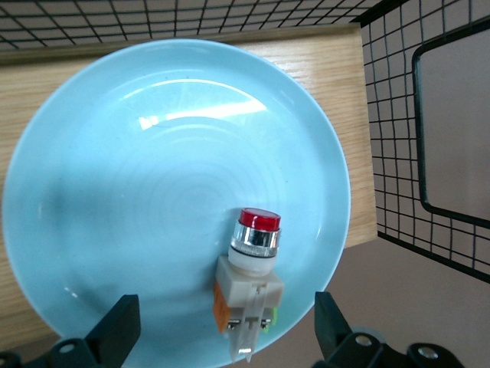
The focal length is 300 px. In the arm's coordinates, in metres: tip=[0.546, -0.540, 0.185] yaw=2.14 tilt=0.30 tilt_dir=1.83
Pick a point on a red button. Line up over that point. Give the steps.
Red button: at (252, 277)
Going straight down, the gripper lands at: (228, 299)
Gap right in the picture: about 0.014 m
Gap up in the picture: about 0.010 m
Picture right, in the arm's axes = (cos(yaw), sin(yaw)) = (cos(2.14), sin(2.14)) = (-0.539, 0.842)
Picture up, in the arm's axes = (-sin(yaw), cos(yaw)) = (-0.842, -0.539)
Move = gap right * picture right + gap up * picture up = 0.014 * (-0.539, 0.842) + 0.010 * (-0.842, -0.539) = (-0.016, 0.006) m
New position = tip + move = (0.546, -0.540) + (-0.016, 0.006) = (0.530, -0.534) m
Distance to move = sqrt((-0.016)^2 + 0.006^2) = 0.017 m
Lined up before the move (within 0.02 m)? 0.017 < 0.02, so yes
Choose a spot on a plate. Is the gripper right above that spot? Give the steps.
Plate: at (153, 192)
Going straight down, the gripper lands at: (228, 299)
Gap right in the picture: about -0.037 m
Gap up in the picture: about 0.058 m
Picture right, in the arm's axes = (cos(yaw), sin(yaw)) = (cos(2.14), sin(2.14)) = (-0.539, 0.842)
Picture up, in the arm's axes = (-sin(yaw), cos(yaw)) = (-0.842, -0.539)
Move = gap right * picture right + gap up * picture up = -0.037 * (-0.539, 0.842) + 0.058 * (-0.842, -0.539) = (-0.029, -0.062) m
New position = tip + move = (0.546, -0.540) + (-0.029, -0.062) = (0.517, -0.602) m
Distance to move = sqrt((-0.029)^2 + (-0.062)^2) = 0.068 m
Lined up (within 0.02 m)? 0.068 >= 0.02, so no
